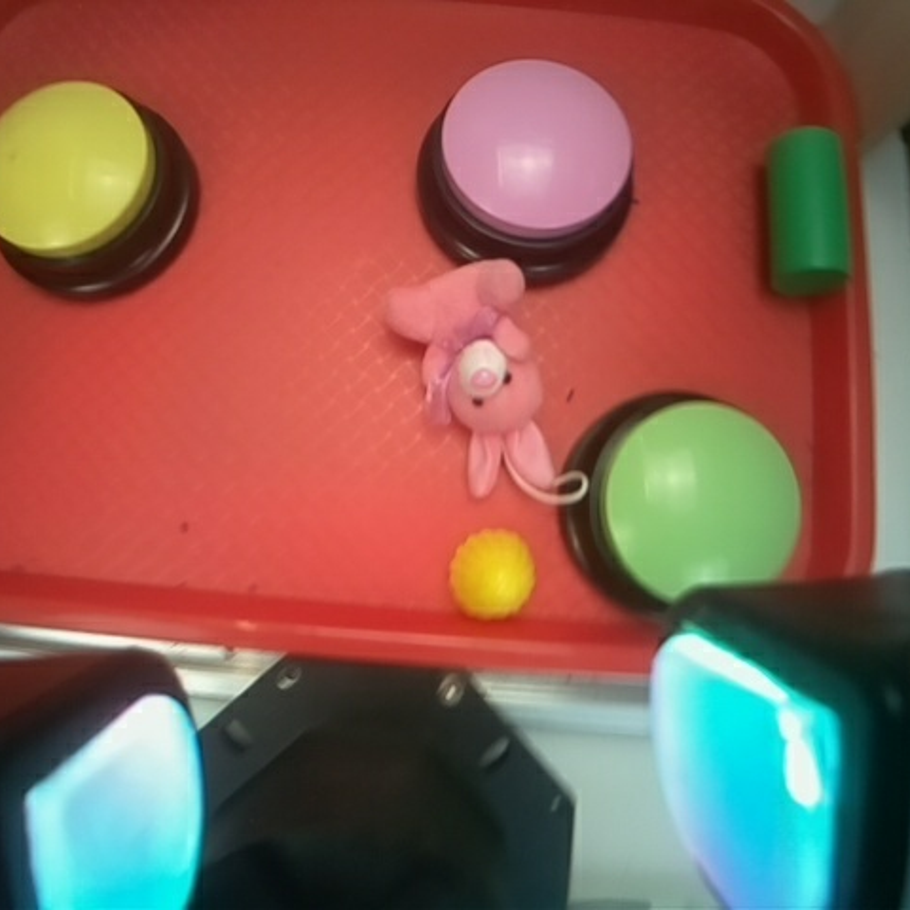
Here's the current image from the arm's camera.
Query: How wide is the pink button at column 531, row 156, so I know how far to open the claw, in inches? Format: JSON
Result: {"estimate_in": 3}
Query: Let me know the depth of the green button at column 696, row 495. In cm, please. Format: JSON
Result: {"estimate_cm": 23}
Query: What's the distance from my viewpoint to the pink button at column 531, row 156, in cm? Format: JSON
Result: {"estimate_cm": 25}
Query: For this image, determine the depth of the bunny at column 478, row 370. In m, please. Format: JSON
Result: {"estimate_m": 0.25}
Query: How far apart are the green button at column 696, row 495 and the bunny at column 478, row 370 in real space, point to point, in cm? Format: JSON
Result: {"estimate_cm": 10}
